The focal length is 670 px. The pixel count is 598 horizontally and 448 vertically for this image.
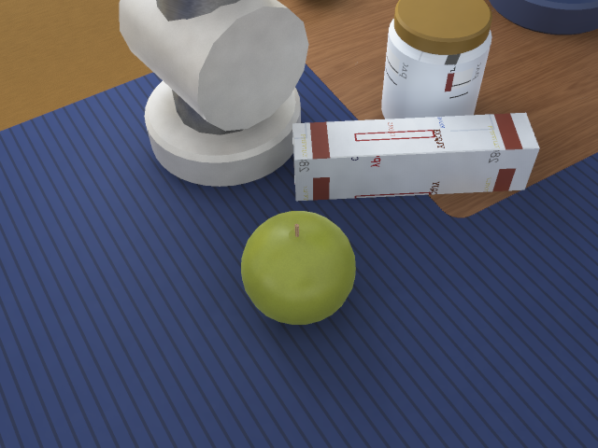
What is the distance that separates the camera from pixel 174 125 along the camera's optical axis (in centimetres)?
53.7

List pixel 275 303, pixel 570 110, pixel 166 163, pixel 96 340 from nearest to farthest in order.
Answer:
pixel 275 303 → pixel 96 340 → pixel 166 163 → pixel 570 110

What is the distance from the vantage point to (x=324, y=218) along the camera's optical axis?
17.32 inches

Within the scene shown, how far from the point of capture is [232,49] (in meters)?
0.448

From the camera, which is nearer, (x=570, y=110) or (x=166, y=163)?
(x=166, y=163)

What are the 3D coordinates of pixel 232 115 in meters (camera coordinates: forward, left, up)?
(0.488, 0.049, 0.079)

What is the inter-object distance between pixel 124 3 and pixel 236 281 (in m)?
0.220

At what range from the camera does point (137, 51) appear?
50.7cm

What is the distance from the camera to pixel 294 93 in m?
0.558

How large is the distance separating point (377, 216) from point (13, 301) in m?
0.275

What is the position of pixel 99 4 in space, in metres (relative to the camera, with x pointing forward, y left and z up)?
(0.953, 0.284, 0.313)

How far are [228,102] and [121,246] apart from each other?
0.137m

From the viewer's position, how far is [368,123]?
51.4 centimetres

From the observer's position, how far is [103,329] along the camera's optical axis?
1.511ft

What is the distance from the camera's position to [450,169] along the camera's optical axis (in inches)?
19.99

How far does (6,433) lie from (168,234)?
0.176 metres

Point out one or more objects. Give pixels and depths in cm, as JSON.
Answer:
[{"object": "box", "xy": [413, 156], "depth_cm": 49.5}]

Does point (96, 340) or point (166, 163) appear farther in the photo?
point (166, 163)
